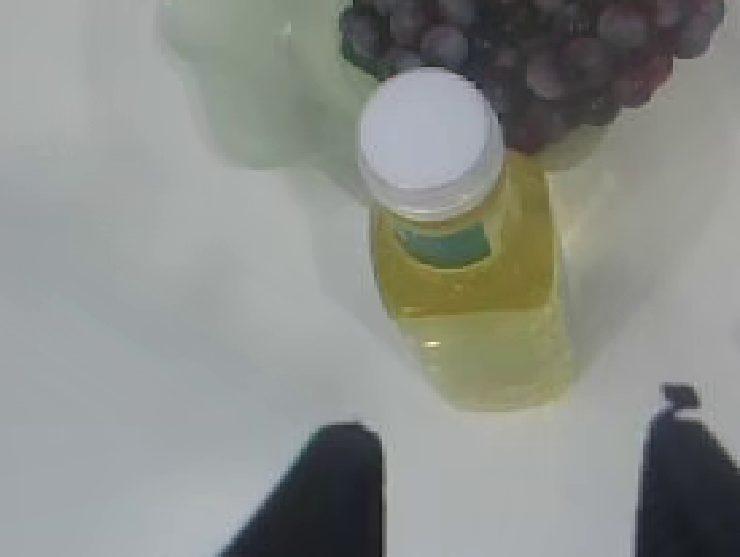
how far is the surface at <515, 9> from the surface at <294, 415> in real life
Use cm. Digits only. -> 19.2
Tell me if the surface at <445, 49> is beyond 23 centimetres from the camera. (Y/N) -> Y
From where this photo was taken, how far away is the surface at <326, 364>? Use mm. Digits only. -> 567
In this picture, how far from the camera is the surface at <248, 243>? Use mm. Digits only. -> 594
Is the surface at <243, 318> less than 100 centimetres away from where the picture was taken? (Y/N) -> Y
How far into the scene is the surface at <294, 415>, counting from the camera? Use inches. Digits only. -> 22.2
